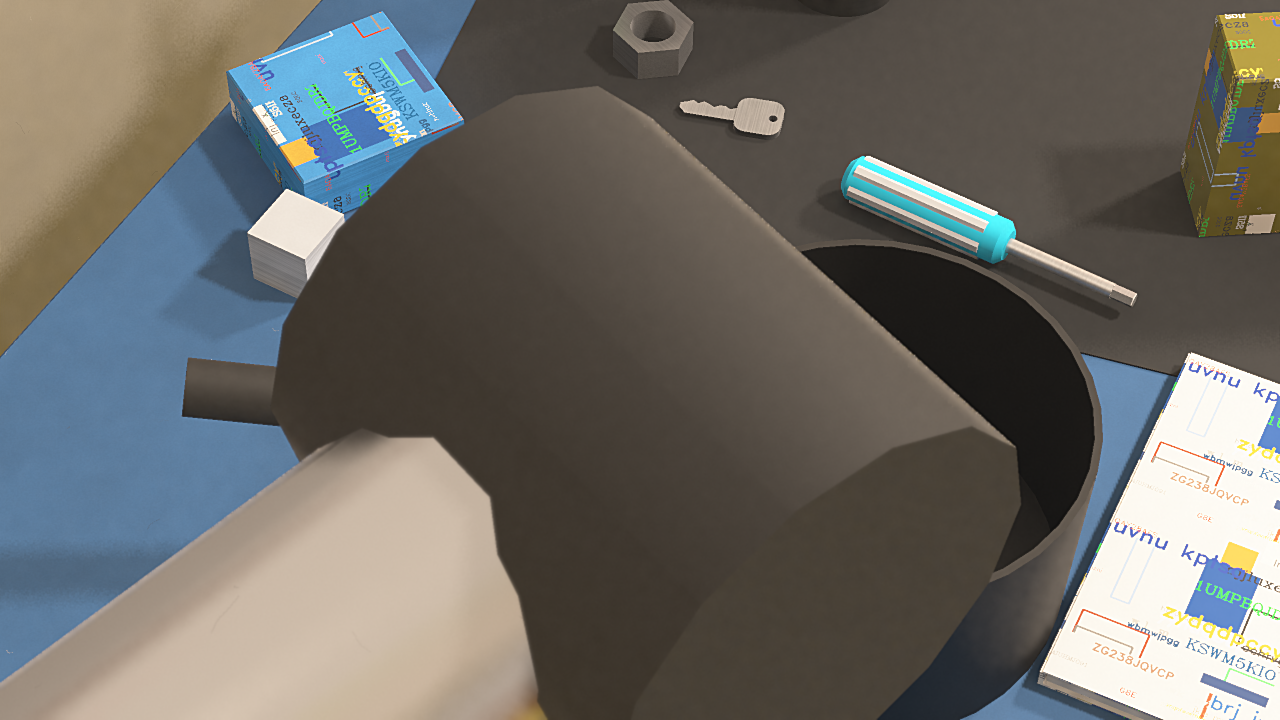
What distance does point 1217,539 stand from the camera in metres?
1.098

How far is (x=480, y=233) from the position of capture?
0.567 m

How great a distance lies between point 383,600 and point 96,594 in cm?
56.5

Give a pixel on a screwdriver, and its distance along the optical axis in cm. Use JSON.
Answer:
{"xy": [955, 221], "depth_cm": 119.0}

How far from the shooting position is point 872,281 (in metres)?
1.096

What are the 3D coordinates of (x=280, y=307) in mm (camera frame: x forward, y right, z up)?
(1181, -152, 22)

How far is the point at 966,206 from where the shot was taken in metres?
1.193

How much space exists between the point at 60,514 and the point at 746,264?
605 mm

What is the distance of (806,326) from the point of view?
0.556m

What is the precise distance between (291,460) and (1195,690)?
1.210 feet

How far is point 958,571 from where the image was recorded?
59.2 centimetres

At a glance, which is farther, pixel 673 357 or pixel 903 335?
pixel 903 335

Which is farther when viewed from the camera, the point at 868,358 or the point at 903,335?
the point at 903,335

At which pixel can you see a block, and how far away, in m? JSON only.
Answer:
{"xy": [291, 241], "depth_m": 1.166}

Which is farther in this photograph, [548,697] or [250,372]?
[250,372]

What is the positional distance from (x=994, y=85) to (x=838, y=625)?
73.2 cm

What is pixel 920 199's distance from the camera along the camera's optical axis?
1195mm

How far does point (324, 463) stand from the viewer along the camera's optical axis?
572 mm

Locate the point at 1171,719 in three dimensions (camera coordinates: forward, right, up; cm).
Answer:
(104.6, 19.9, -13.5)
